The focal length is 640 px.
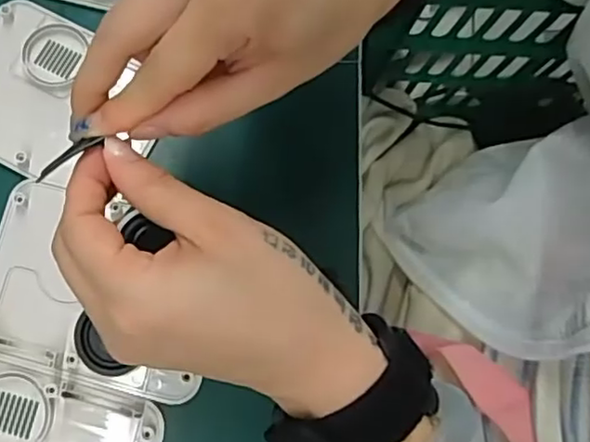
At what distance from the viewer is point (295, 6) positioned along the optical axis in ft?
0.717

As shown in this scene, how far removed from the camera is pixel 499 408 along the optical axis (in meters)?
0.403

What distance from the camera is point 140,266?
21.1 cm

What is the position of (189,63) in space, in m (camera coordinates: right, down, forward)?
(-0.038, -0.057, 0.222)

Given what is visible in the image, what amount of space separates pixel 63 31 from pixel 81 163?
6.56 inches

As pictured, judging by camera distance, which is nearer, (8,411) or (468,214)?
(8,411)

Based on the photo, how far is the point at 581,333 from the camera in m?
0.351

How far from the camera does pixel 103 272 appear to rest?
0.210 meters

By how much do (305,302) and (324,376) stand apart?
2.7cm

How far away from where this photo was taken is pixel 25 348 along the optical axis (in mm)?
316

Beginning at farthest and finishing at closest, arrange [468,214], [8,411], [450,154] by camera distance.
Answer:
[450,154], [468,214], [8,411]

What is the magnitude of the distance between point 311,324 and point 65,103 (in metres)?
0.213

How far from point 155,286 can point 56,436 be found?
156 millimetres

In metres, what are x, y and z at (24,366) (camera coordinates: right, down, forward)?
(-0.140, 0.076, 0.315)

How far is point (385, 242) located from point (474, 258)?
64 millimetres

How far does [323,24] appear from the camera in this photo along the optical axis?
0.757ft

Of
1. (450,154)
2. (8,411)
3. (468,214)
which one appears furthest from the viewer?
(450,154)

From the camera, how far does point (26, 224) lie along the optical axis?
328mm

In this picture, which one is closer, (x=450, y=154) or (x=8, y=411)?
(x=8, y=411)

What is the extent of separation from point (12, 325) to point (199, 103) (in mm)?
170

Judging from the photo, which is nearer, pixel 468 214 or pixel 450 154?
pixel 468 214

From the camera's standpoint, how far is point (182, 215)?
23.2 centimetres

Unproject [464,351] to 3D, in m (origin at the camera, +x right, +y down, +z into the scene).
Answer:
(0.099, 0.079, 0.431)
